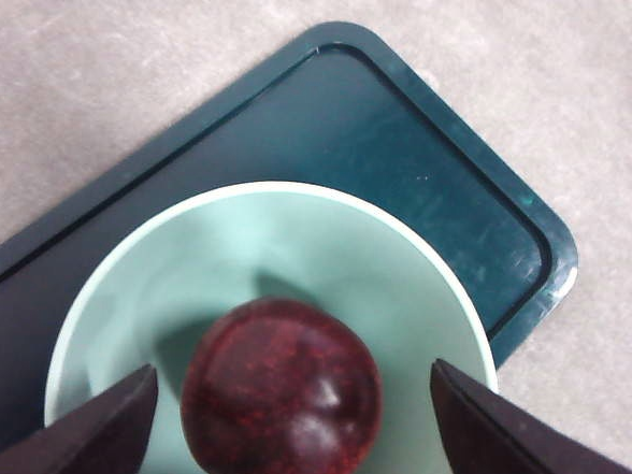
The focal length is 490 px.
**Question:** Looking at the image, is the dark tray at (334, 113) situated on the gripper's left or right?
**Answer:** Right.

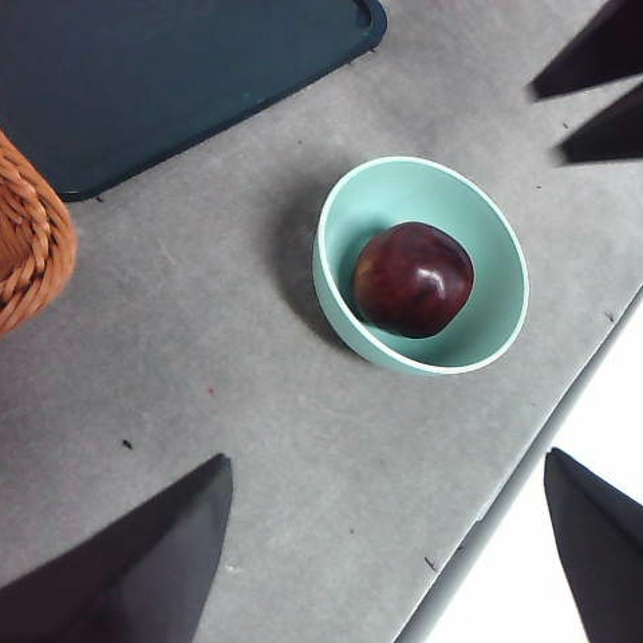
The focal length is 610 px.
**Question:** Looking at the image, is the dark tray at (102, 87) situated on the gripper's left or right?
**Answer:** Left.

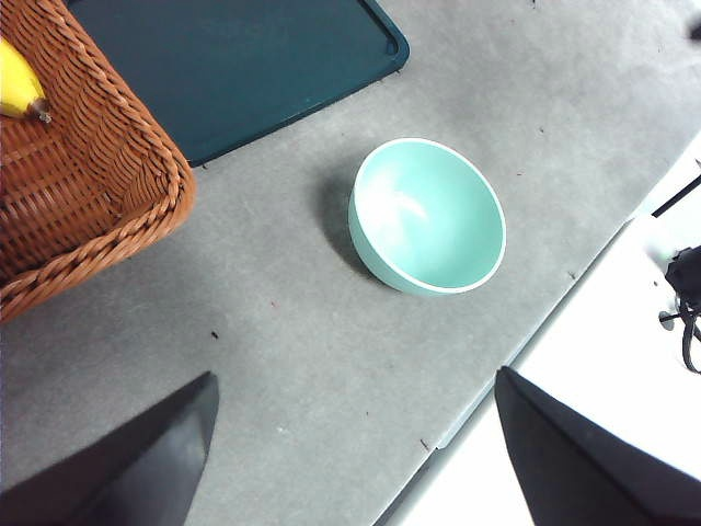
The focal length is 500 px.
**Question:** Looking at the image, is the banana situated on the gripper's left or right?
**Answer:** Left.

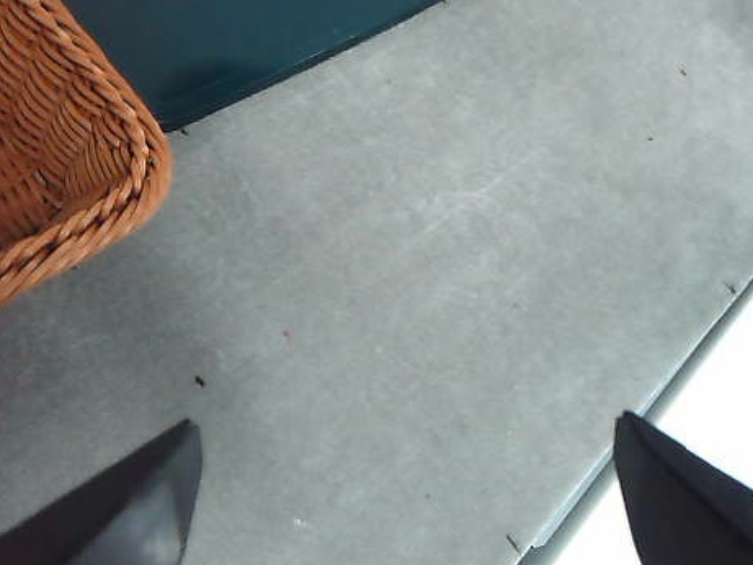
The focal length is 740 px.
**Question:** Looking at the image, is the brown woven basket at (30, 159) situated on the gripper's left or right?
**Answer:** Left.

